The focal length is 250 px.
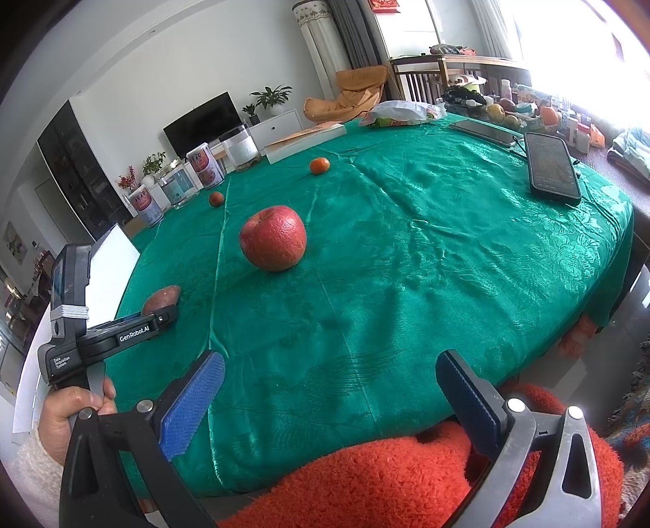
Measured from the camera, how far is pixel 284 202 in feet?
1.206

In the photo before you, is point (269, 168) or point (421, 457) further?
point (269, 168)

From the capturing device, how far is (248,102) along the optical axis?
225.2cm

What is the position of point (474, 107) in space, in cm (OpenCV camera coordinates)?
(48.7, -57.3, 58.2)

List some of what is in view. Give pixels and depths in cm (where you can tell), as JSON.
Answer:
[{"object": "sweet potato", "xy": [163, 299], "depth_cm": 24.6}, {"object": "phone", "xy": [553, 169]}]

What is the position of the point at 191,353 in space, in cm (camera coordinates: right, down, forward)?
(-13.8, 7.4, 21.5)

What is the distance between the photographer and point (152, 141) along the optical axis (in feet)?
6.868

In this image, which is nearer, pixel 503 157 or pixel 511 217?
pixel 511 217

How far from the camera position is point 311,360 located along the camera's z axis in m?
0.177

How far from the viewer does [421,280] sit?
7.68 inches

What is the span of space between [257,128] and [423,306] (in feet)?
9.576

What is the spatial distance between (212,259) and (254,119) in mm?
2828

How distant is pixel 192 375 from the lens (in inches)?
3.34

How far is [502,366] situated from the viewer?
0.131m

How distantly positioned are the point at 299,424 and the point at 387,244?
175 millimetres

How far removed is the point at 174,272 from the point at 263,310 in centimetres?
22.0

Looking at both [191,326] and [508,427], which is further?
[191,326]

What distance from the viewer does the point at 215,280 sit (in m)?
0.286
